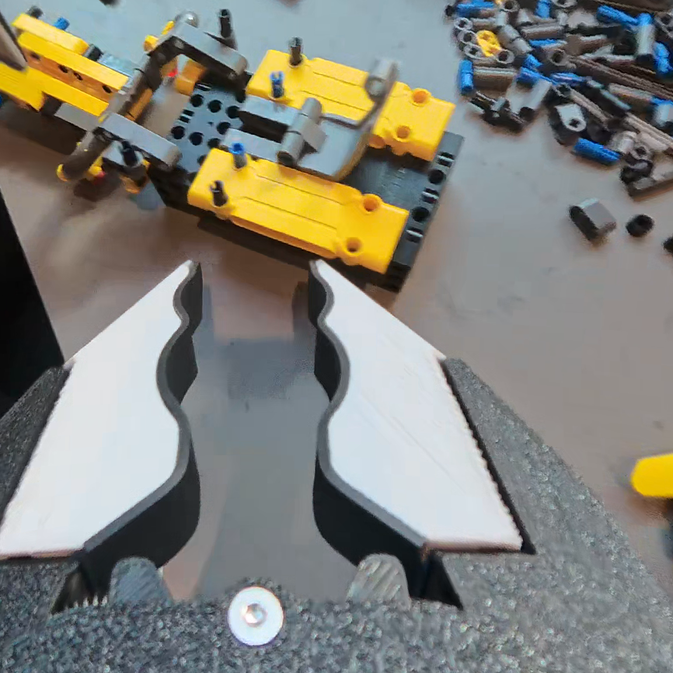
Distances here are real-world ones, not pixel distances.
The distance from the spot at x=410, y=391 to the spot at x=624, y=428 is 4.7 inches.
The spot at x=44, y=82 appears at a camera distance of 7.1 inches.
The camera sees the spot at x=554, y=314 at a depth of 7.4 inches.
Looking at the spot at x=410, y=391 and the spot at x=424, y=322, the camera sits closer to the spot at x=410, y=391.
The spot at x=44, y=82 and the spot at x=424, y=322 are 7.5 inches apart.
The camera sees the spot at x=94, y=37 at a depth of 8.3 inches.
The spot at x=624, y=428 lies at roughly 7.0 inches from the camera.
